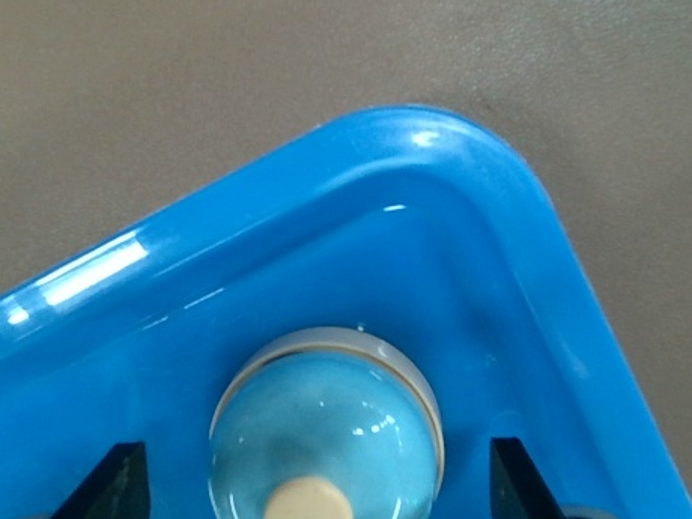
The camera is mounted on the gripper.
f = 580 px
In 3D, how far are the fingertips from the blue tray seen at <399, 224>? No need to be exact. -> Around 3 inches
